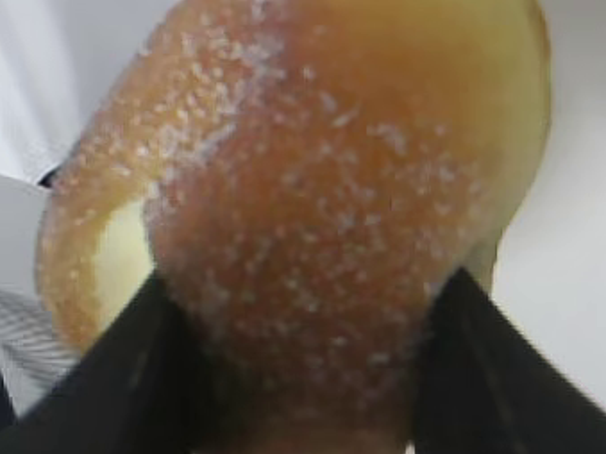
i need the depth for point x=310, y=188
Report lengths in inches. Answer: About 3.7 in.
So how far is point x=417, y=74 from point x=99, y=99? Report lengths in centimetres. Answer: About 35.1 cm.
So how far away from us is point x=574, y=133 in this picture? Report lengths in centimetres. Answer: About 16.2 cm.
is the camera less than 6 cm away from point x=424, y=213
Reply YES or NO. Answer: NO.
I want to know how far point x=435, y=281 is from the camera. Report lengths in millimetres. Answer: About 99 mm.
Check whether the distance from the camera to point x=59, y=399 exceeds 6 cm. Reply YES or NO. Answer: YES.
